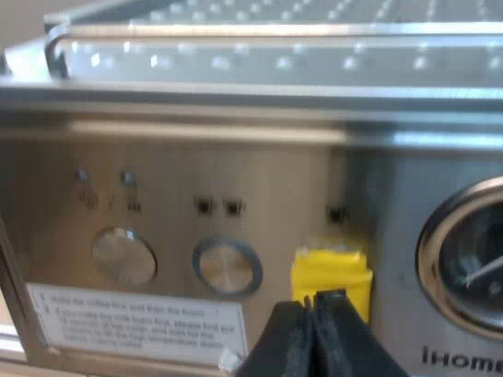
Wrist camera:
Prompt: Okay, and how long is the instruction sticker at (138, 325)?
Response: 69mm

